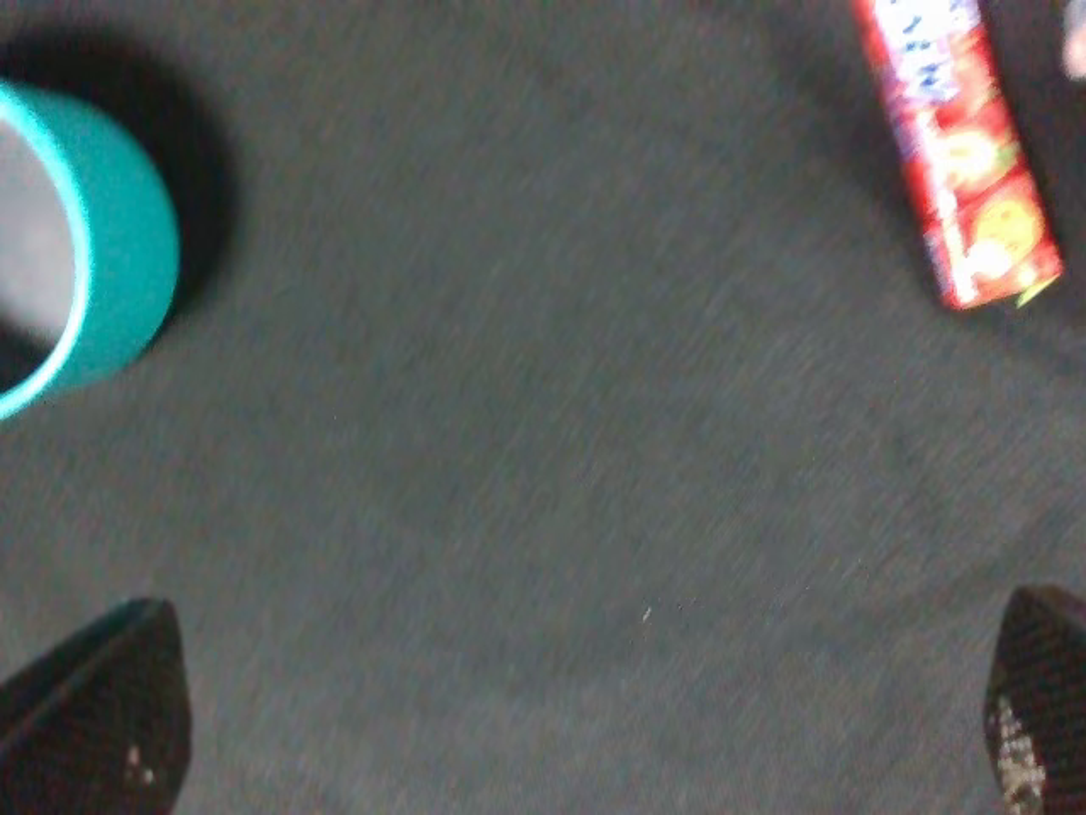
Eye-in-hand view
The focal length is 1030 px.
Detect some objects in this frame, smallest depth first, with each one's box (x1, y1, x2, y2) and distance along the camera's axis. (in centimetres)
1. teal cup: [0, 82, 180, 421], 30.3 cm
2. red candy pack: [854, 0, 1062, 309], 31.1 cm

